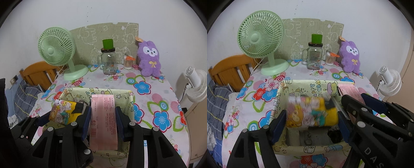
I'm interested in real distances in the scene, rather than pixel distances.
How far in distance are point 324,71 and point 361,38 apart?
1.300 ft

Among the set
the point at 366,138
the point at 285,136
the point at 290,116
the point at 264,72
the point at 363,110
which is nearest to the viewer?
the point at 366,138

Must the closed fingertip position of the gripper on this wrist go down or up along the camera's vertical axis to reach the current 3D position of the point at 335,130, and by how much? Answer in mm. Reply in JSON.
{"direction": "down", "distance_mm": 40}

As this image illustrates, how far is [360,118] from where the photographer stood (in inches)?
2.40

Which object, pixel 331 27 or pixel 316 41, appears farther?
pixel 331 27

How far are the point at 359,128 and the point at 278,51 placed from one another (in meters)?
0.56

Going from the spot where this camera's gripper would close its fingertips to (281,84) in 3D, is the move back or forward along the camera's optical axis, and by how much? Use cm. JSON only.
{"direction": "forward", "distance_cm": 4.4}

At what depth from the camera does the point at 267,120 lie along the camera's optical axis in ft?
0.67

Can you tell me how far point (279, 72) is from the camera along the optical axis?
14.84 inches

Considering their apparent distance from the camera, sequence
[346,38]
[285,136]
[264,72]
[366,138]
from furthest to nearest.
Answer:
1. [346,38]
2. [264,72]
3. [285,136]
4. [366,138]

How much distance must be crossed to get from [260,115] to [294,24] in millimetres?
487

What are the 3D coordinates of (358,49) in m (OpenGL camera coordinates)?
(0.350, 0.307, -0.462)

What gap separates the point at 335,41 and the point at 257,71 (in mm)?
524

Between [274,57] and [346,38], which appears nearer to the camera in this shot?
[346,38]

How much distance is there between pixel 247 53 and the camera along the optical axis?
0.766ft

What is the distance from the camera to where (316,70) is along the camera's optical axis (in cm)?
41.3

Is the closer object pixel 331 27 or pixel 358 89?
pixel 358 89

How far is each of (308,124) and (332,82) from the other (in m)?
0.13

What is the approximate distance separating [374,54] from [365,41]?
17.3 centimetres

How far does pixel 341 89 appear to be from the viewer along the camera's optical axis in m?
0.12

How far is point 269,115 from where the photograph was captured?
21.6cm

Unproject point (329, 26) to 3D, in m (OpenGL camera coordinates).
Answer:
(0.109, 0.388, -0.357)

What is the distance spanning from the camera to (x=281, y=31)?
0.22 metres

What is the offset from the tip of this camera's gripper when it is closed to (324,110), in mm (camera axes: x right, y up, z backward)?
(18, 8, 29)

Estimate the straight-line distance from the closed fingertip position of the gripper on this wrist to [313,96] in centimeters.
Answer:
8.8

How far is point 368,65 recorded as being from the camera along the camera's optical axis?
56.1 centimetres

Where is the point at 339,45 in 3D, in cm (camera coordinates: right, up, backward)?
(18.6, 30.3, -44.9)
